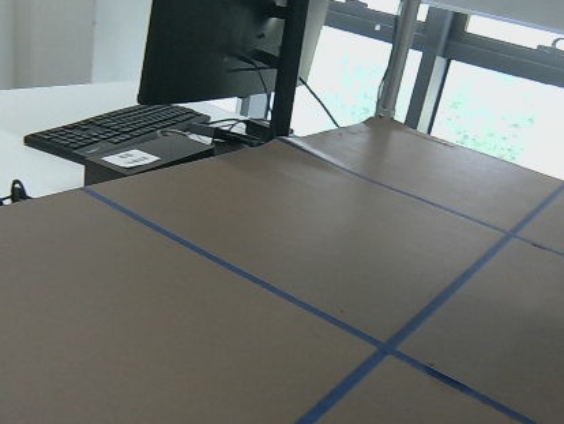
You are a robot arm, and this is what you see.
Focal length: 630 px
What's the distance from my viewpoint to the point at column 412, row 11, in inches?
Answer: 48.7 inches
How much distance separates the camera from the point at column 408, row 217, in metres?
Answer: 0.845 metres
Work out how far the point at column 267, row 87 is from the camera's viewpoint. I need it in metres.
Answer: 1.196 metres
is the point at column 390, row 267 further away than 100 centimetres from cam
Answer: no
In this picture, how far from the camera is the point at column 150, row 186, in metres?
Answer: 0.774 metres
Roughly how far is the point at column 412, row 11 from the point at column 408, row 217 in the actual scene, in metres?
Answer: 0.561 metres
